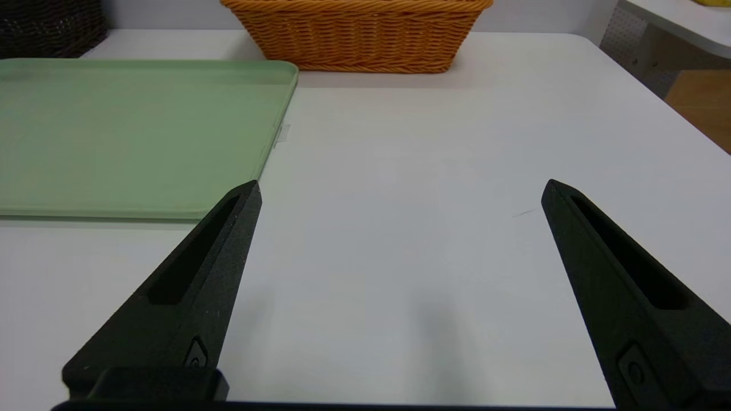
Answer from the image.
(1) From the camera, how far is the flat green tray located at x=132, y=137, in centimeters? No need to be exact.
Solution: 34 centimeters.
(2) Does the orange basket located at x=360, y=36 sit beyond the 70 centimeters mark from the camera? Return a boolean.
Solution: False
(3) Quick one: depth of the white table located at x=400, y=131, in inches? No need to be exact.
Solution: 14 inches.
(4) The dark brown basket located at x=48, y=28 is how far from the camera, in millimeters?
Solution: 443 millimeters.
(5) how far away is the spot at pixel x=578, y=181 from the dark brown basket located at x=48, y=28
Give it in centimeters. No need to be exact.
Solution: 61 centimeters.
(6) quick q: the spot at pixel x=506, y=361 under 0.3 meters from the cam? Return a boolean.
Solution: True
